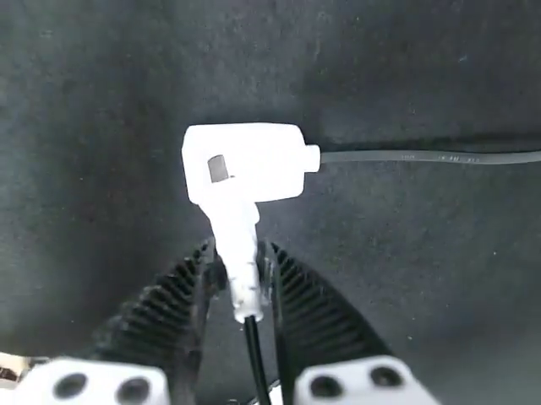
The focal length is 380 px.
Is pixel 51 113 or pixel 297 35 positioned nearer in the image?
pixel 297 35

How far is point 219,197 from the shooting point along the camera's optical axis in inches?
5.36

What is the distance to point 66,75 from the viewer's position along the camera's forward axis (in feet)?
0.501

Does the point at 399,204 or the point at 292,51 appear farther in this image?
the point at 399,204

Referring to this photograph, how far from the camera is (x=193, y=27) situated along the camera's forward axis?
14.1 cm

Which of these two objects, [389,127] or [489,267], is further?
[489,267]

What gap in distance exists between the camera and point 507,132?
0.529 ft

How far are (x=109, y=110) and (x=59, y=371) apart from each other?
0.375ft

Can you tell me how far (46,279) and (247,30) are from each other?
17.9cm

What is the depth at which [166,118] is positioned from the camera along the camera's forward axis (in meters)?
0.162

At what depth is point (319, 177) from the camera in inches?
6.96

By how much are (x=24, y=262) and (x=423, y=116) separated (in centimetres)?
21.7

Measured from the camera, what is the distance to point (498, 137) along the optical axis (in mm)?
163

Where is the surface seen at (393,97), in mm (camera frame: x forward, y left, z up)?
(154, -51, 40)

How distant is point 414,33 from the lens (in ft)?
0.460

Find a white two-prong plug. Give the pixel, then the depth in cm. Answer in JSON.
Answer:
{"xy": [238, 254], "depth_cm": 12.8}

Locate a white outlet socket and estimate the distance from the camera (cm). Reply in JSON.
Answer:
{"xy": [246, 164], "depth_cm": 15.3}

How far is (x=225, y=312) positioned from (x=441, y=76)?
0.170 m

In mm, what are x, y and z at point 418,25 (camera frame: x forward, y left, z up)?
(139, -55, 61)
